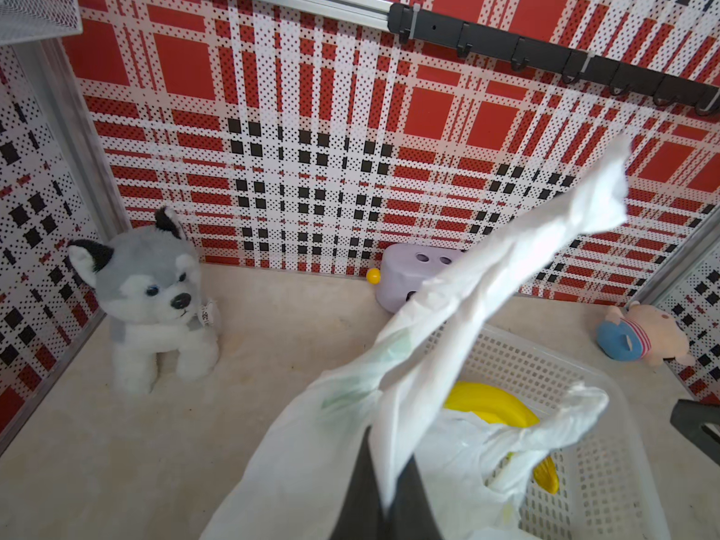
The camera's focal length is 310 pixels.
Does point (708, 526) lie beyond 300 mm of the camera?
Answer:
Yes.
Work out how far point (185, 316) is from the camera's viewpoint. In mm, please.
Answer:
~407 mm.
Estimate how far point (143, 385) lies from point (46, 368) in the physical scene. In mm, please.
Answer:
~184 mm.
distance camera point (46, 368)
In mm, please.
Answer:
~516 mm.
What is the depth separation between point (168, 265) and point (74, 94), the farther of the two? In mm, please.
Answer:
~86 mm.
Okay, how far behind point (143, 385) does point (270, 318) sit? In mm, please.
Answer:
~130 mm.
